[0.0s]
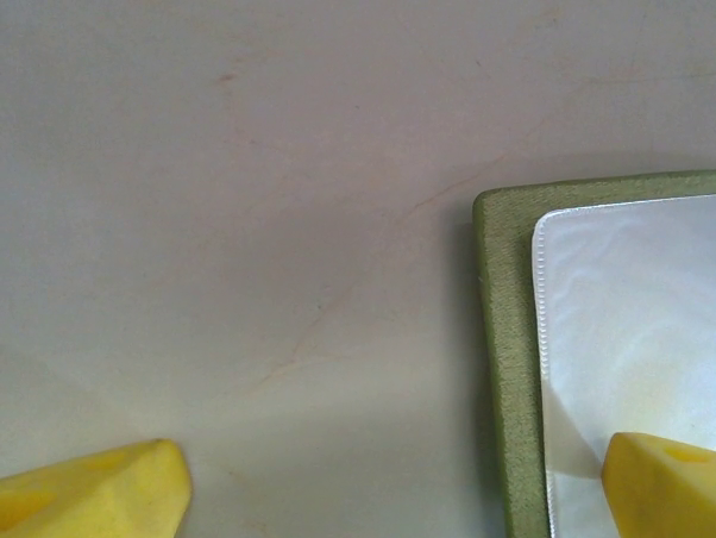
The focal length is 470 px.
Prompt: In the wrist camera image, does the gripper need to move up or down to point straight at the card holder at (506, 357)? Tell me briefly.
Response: The gripper should go up.

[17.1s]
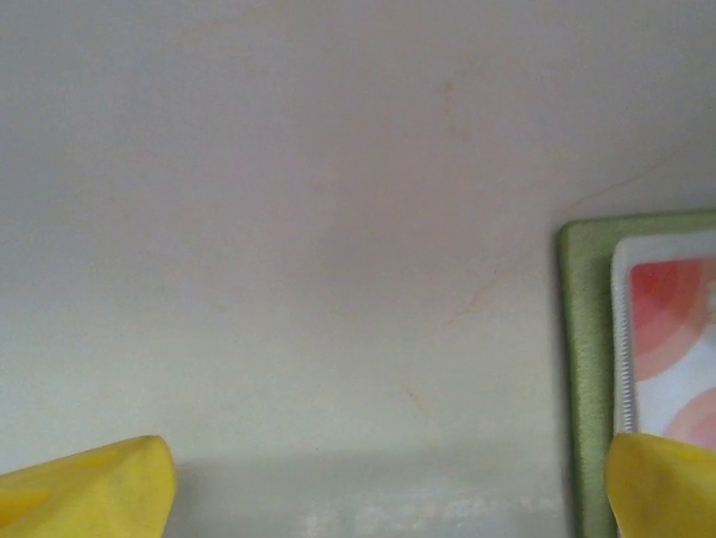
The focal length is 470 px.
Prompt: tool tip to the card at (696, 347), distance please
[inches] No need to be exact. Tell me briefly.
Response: Roughly 4 in.

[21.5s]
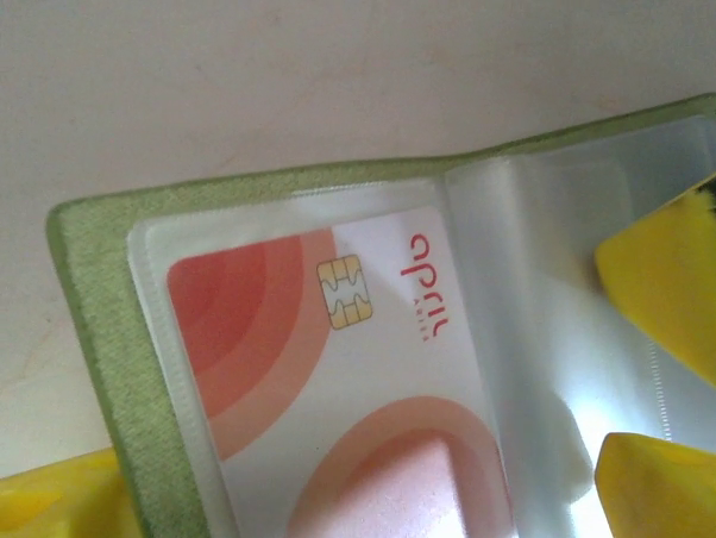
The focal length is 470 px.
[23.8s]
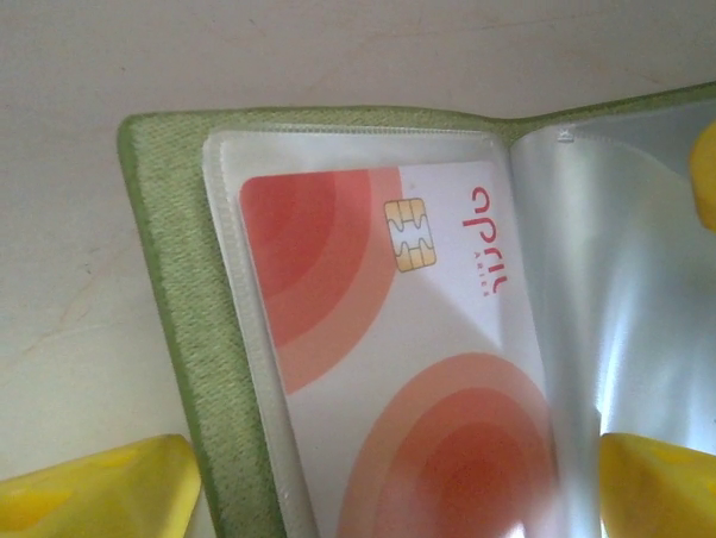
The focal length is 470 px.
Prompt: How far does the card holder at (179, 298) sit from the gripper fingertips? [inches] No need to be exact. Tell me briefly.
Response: It's 2 in.

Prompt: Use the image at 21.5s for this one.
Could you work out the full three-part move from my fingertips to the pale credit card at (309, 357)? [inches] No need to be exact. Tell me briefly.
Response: I'd say 1 in to the left, 1 in up and 0 in back.

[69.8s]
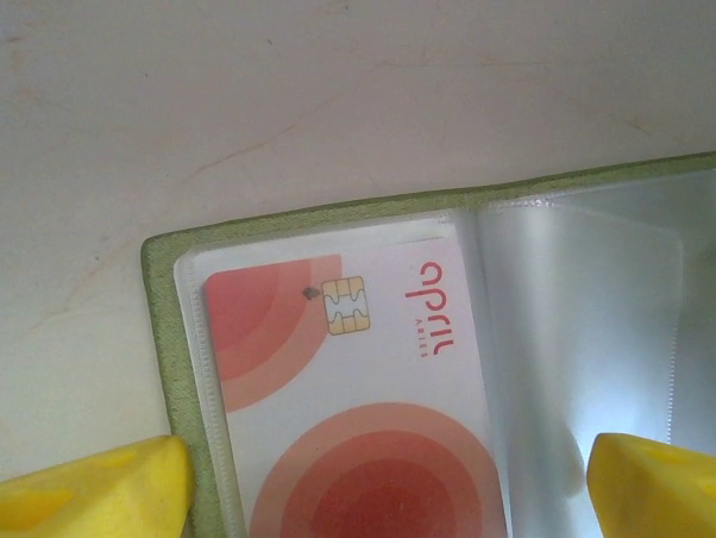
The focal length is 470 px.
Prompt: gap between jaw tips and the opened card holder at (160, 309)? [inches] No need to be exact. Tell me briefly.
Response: About 2 in straight-line.

